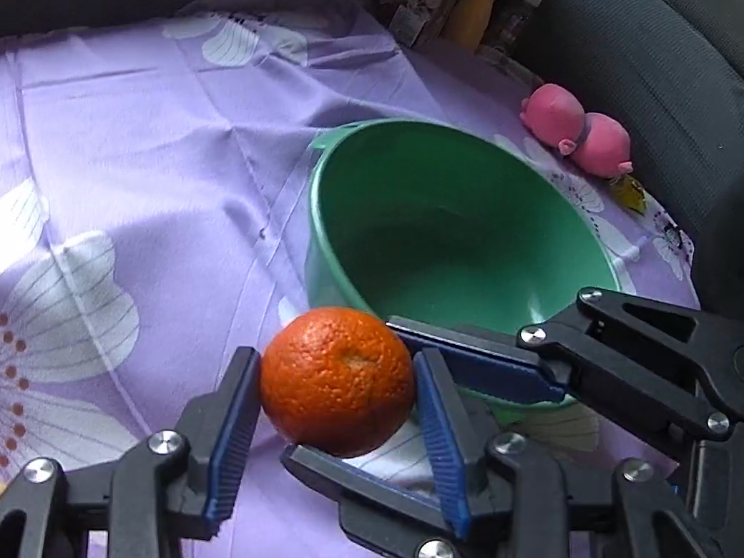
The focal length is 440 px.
[request] If the camera were centred on the orange @ column 335, row 377 and should pan to centre the pink pig toy, which pan direction would be an error, right or left?
[reply] left
[request] Suppose the pink pig toy leans over sideways onto the orange @ column 335, row 377. Which side of the pink pig toy should be propped, right or left, camera's view?
[reply] left
[request] Claim one: the pink pig toy is bigger than the orange @ column 335, row 377. Claim two: the orange @ column 335, row 377 is bigger than the pink pig toy. Which claim is true, claim two or claim one?
[reply] claim one
[request] If a lid made to fit the pink pig toy were put over the orange @ column 335, row 377, would it be too small?
[reply] no
[request] If the photo were read like a map with north at the top, which of the pink pig toy or the orange @ column 335, row 377 would be further north?
[reply] the pink pig toy
